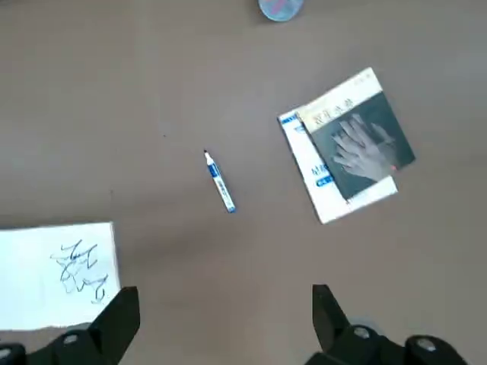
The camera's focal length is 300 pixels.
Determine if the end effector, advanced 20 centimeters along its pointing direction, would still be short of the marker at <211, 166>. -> Yes.
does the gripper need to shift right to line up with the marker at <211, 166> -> No.
